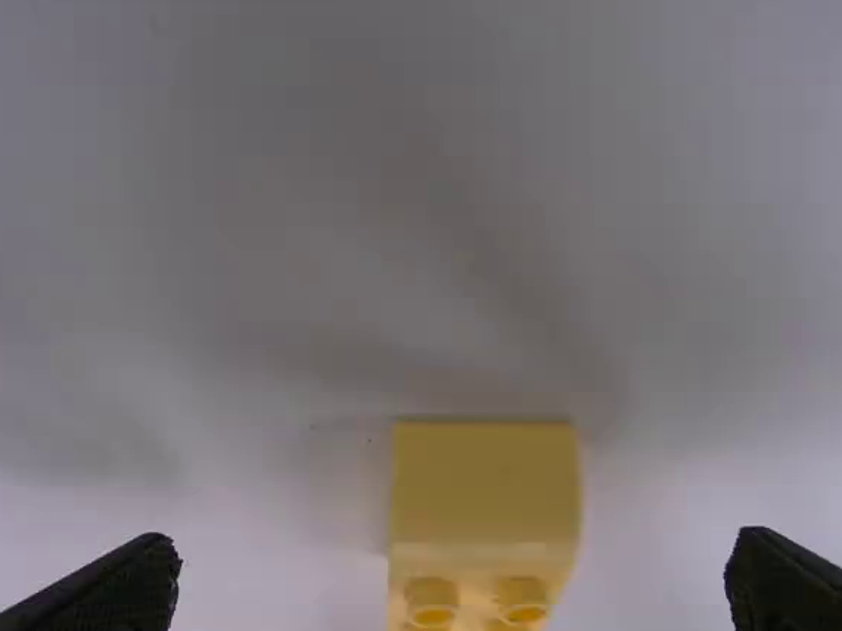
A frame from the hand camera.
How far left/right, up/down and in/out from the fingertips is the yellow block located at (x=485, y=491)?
5 millimeters to the right / 9 millimeters up / 8 millimeters forward
